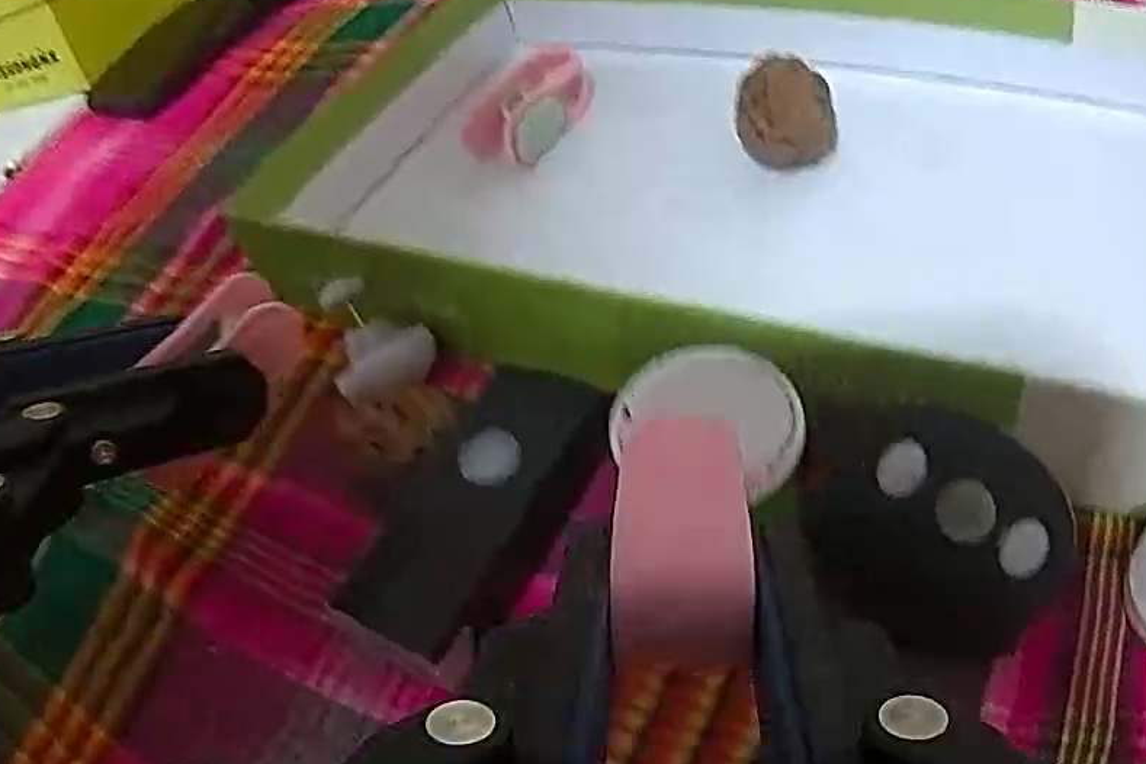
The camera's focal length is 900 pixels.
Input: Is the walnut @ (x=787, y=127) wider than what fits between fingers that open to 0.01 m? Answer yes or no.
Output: yes
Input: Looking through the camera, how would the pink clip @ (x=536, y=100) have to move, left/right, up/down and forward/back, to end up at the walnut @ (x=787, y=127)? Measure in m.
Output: 0.07 to the right, 0.02 down and 0.03 back
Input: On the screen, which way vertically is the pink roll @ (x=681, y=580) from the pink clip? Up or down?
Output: down
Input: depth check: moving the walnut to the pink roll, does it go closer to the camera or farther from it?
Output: closer
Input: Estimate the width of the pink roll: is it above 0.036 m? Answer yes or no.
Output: no
